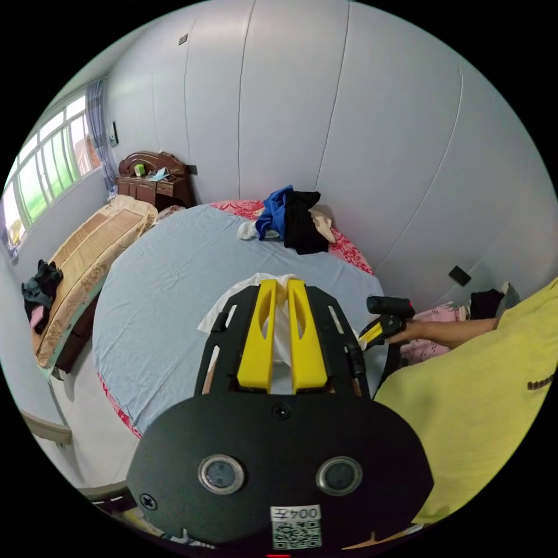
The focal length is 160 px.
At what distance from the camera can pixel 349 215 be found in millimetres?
1019

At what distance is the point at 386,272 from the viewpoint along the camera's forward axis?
1172 millimetres

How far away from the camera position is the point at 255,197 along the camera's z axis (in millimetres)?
1260

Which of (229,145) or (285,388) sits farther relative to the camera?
(229,145)

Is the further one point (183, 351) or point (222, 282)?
point (222, 282)

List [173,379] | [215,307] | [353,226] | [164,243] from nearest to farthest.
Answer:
1. [173,379]
2. [215,307]
3. [164,243]
4. [353,226]

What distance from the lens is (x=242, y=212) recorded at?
1067mm

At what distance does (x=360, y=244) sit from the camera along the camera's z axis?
3.711 ft

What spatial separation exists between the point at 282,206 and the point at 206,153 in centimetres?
103.2

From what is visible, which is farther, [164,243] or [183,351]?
[164,243]

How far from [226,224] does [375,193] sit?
0.960 metres

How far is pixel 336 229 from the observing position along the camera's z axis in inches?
44.85

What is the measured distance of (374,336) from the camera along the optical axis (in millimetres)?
477

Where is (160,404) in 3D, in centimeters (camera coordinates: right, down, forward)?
(-44.0, 43.0, 39.1)

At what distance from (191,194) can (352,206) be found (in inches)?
65.66

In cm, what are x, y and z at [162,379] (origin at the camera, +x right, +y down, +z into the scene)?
(-44.7, 35.0, 44.6)

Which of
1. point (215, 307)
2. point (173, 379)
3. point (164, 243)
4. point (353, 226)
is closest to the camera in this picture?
point (173, 379)

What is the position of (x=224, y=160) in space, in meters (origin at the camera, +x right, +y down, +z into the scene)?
(-0.495, -1.043, 1.089)

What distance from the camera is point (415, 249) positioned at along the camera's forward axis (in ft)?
2.995

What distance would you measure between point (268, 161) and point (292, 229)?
2.003 ft

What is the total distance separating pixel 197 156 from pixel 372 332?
1.888m

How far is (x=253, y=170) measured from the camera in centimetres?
107.3

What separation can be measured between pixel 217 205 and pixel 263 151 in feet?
1.714
